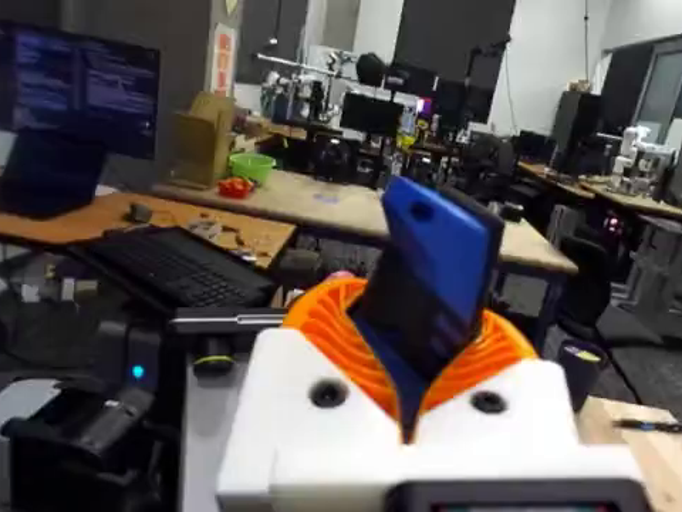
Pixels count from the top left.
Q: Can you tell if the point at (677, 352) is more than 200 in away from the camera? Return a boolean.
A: False
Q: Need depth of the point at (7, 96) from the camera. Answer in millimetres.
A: 1901 mm
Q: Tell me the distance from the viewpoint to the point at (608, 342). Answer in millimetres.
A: 2125 mm
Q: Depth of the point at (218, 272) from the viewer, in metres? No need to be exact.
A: 1.13 m
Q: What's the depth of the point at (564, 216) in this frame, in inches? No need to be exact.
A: 172 in
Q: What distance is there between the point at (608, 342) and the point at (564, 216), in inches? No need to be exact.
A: 98 in
